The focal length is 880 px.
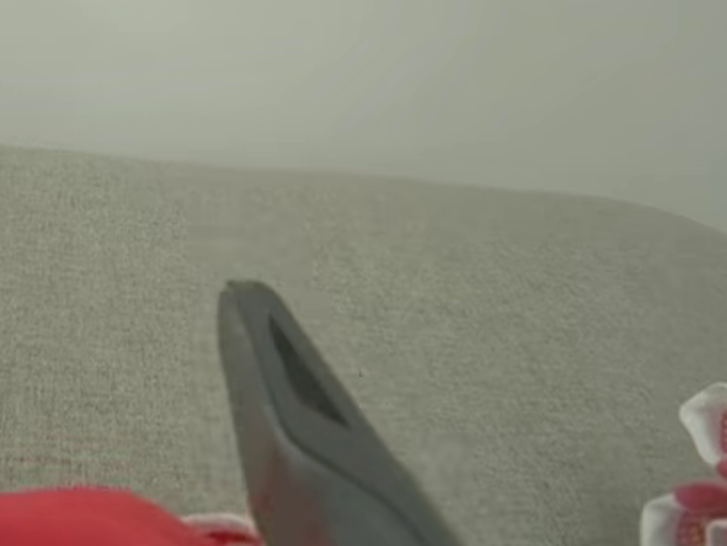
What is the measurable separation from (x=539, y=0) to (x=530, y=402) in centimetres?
29.3

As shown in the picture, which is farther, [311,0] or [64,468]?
[311,0]

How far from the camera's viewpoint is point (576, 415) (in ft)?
0.923

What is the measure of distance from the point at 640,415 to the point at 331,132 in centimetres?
27.0

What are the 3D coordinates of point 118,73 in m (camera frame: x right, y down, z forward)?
(-0.129, -0.110, 0.460)

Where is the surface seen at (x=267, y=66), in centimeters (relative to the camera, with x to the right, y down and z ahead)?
(-5.1, -11.3, 48.2)

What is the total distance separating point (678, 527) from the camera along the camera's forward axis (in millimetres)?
208

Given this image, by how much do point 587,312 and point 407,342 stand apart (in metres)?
0.082

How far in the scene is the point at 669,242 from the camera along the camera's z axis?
16.66 inches

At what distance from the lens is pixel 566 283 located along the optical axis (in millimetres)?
356

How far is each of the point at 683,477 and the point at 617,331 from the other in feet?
0.234

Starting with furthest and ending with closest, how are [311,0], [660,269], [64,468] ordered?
[311,0] > [660,269] > [64,468]

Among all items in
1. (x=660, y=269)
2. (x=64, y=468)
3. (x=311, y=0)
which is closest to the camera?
(x=64, y=468)

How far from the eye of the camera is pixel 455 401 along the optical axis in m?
0.267

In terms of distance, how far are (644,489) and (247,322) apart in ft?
0.613

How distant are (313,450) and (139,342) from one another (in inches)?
6.62

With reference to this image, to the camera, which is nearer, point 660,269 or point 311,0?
point 660,269

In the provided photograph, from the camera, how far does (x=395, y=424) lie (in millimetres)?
251

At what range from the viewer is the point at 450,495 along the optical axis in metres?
0.233

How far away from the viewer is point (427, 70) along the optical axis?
1.670 feet

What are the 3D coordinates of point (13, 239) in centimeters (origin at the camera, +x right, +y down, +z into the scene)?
(-11.3, -1.2, 27.3)

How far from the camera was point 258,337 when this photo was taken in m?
0.102
